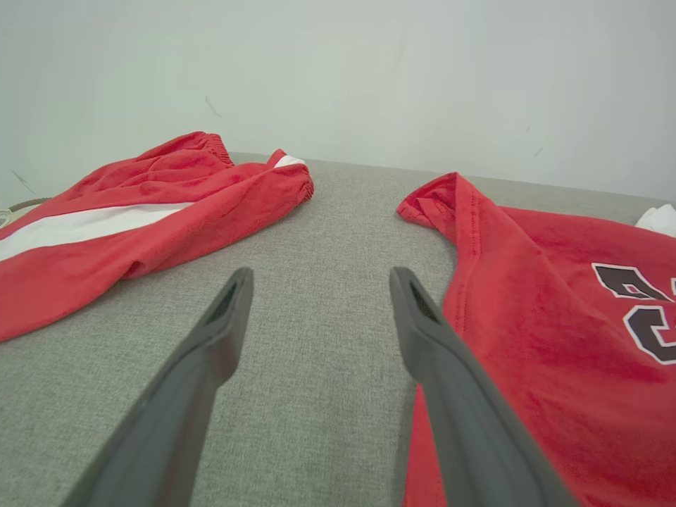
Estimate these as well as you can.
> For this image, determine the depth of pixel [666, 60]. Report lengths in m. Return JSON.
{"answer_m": 0.506}
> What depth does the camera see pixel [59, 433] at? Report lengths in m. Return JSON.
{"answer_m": 0.150}
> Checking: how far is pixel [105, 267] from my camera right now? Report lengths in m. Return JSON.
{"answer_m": 0.205}
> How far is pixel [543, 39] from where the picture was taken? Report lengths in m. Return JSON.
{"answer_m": 0.500}
